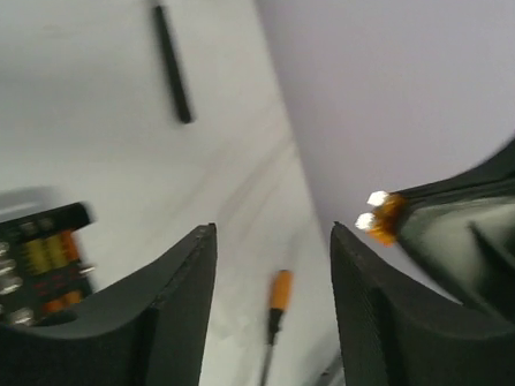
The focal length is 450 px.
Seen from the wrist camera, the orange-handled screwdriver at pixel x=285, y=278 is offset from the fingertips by 2 cm right.
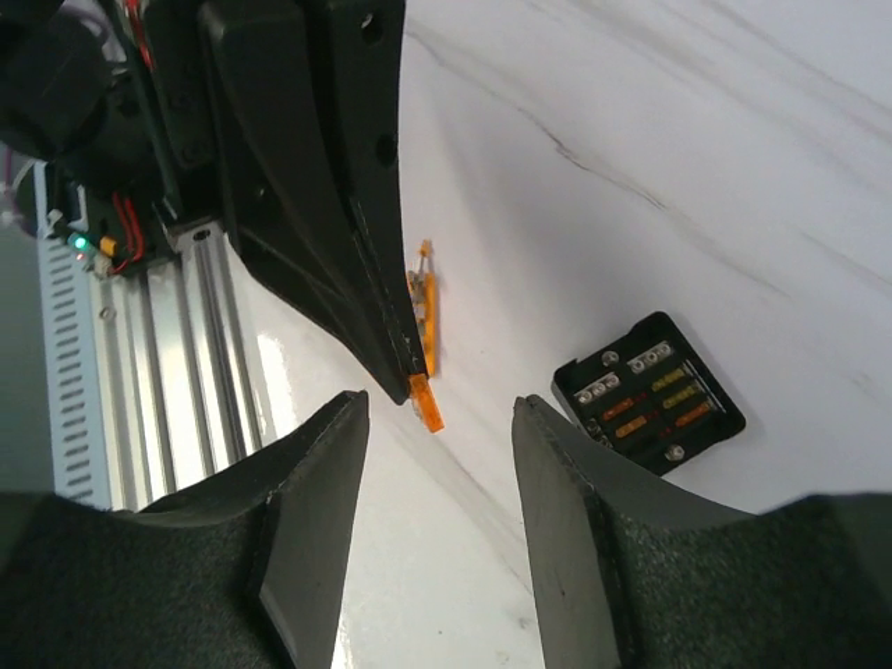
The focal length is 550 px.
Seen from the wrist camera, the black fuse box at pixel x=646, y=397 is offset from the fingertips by 13 cm right.
